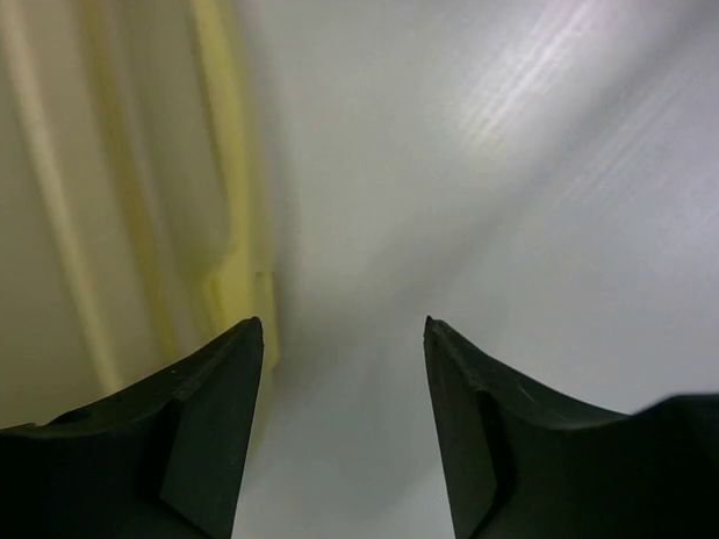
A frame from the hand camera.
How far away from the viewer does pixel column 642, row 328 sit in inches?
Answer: around 8.7 in
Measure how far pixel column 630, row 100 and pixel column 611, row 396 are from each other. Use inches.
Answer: around 5.7 in
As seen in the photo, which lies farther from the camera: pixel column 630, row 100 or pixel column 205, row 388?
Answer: pixel column 630, row 100
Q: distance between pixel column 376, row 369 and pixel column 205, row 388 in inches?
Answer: around 6.6 in
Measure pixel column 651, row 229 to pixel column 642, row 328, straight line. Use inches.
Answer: around 1.9 in
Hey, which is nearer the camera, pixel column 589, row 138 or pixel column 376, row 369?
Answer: pixel column 589, row 138
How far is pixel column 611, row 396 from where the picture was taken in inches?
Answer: around 9.1 in
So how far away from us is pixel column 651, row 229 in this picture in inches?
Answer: around 8.4 in
